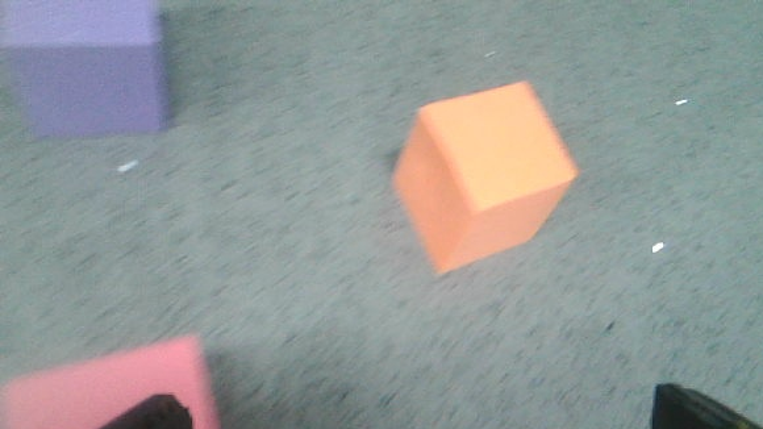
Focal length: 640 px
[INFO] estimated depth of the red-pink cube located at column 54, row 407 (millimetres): 208
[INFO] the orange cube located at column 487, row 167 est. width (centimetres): 9
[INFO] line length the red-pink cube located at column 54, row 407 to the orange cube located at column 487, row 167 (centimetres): 19
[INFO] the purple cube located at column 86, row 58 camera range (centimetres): 28
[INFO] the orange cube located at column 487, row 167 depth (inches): 12
